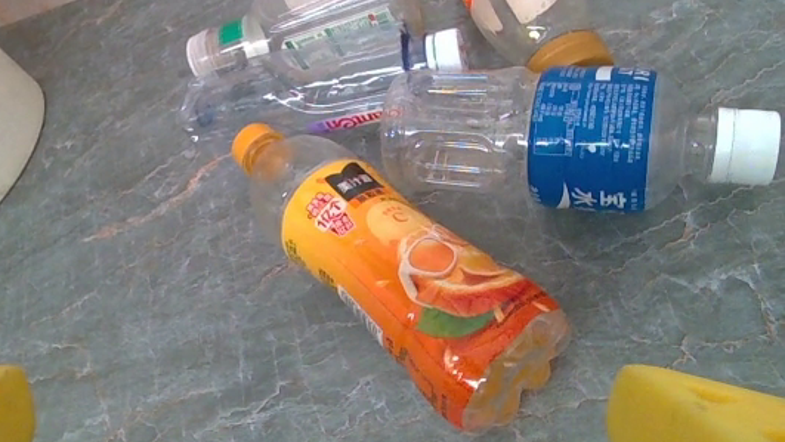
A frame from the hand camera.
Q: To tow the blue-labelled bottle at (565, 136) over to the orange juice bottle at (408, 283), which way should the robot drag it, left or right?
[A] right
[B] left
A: [B]
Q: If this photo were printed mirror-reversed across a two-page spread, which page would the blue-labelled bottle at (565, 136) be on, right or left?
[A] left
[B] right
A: [A]
